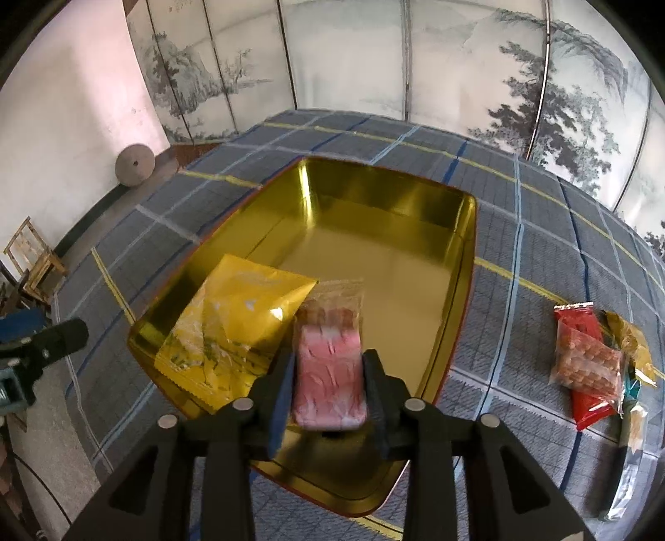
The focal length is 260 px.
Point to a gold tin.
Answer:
[457,291]

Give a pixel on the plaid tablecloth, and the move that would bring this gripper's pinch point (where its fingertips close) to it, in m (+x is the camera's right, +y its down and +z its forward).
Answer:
(520, 233), offset (0.212, -0.097, 0.091)

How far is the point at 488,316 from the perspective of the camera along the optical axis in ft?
0.55

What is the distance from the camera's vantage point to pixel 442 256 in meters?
0.21

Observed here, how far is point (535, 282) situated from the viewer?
18.2cm

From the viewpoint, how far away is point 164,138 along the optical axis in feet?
6.99

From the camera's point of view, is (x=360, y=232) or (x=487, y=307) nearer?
(x=487, y=307)

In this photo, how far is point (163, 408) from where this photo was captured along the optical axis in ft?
0.48

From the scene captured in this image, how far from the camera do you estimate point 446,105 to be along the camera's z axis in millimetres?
680

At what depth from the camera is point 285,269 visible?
0.22 m

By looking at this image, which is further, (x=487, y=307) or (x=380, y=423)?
(x=487, y=307)

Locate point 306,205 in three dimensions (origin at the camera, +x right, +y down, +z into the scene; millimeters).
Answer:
(-23, -88, 263)

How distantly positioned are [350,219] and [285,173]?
7.8cm

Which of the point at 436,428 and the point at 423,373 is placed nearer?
the point at 436,428

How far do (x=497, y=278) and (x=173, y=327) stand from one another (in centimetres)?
25.2

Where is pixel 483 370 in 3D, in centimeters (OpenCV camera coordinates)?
(10.8, 5.6, 14.6)

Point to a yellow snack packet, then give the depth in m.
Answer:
(233, 321), 0.131 m

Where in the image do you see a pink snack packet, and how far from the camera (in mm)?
(328, 346), 112 mm

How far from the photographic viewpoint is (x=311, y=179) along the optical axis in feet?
0.83

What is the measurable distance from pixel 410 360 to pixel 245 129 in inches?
59.63

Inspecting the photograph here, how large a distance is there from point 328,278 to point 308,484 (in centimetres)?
15.1
